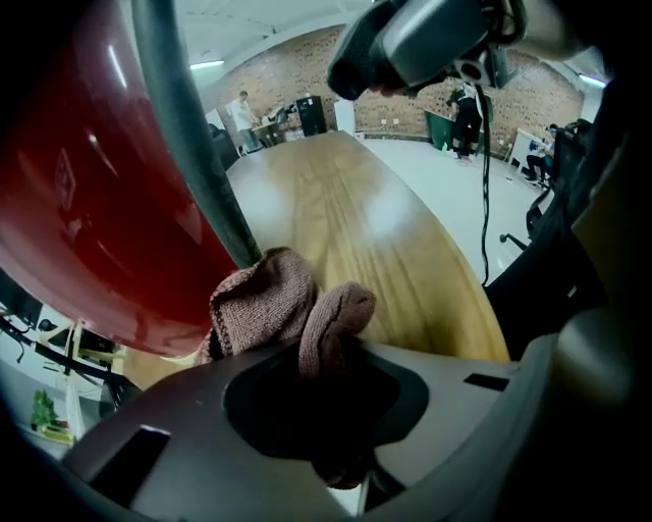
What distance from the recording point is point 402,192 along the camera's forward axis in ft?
0.818

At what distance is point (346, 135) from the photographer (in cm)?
58.6

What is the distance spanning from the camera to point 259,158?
59.9 cm

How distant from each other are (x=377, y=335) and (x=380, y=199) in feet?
0.706

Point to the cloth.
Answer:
(276, 305)

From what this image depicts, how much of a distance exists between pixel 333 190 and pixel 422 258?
20.7 centimetres

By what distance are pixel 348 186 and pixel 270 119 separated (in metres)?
3.986

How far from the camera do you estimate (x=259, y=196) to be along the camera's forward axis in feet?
1.125

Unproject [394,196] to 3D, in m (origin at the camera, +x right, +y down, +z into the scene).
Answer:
(0.130, -0.102, 0.246)

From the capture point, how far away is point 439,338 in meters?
0.112

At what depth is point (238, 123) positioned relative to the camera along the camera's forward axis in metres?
2.620

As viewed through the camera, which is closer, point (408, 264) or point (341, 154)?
point (408, 264)

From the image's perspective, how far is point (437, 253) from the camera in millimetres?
163

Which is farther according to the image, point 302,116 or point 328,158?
point 302,116

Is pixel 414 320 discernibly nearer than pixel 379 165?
Yes

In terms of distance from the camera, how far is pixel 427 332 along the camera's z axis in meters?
0.119

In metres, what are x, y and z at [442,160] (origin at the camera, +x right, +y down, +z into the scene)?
(1.881, -1.454, 1.792)

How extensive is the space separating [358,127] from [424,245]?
3.667 meters
